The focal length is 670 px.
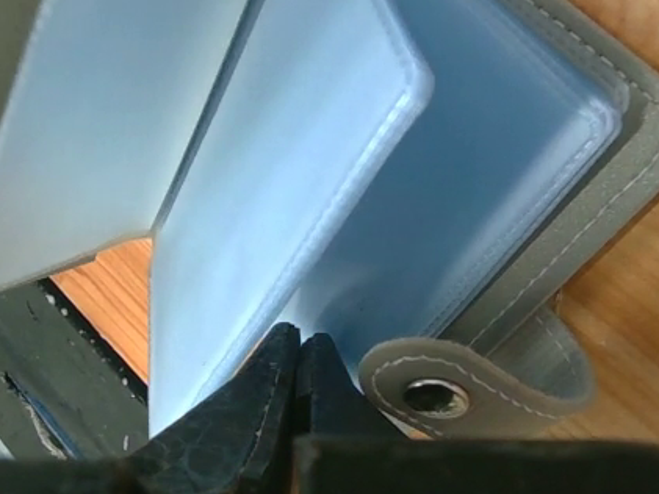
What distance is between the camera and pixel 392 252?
0.409 ft

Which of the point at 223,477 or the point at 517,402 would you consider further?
the point at 517,402

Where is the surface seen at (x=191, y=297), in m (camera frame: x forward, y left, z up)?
(0.151, 0.031, -0.011)

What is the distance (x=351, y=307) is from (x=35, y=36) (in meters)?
0.075

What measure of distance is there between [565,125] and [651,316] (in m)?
0.036

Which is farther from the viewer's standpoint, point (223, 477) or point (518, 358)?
point (518, 358)

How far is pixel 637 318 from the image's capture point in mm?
110

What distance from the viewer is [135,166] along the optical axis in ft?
0.499

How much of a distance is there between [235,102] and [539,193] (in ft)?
0.221

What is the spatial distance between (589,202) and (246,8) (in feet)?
0.253

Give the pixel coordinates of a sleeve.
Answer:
[282,183]

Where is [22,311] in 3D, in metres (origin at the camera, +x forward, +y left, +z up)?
(0.268, 0.123, -0.026)

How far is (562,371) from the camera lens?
4.56 inches

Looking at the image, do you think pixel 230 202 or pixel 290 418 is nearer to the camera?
pixel 290 418

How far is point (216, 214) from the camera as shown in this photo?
14.4cm

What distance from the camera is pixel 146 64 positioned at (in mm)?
131

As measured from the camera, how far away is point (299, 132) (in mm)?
117

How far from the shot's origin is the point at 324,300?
5.53 inches
